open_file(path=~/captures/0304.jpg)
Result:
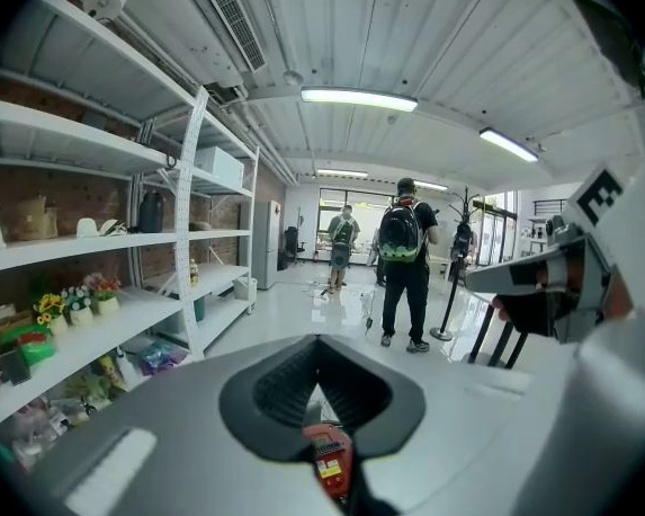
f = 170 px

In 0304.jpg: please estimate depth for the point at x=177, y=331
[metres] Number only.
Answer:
1.02
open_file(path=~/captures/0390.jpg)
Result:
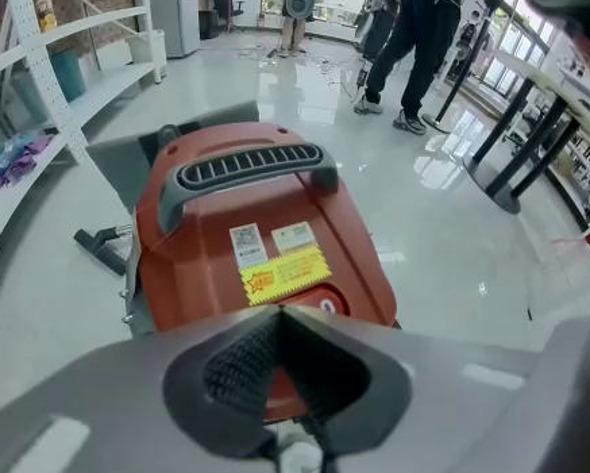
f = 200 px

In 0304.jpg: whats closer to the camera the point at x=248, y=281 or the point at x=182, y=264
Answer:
point at x=182, y=264
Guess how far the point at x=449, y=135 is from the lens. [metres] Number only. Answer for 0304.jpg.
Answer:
1.95
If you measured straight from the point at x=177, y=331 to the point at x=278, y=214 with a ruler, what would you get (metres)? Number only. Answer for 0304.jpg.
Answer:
2.23
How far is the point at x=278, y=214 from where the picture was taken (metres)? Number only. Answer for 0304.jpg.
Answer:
2.79
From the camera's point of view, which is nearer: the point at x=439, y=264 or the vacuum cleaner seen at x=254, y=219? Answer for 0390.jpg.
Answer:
vacuum cleaner seen at x=254, y=219
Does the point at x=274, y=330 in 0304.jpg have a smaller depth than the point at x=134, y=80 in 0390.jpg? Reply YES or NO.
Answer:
NO
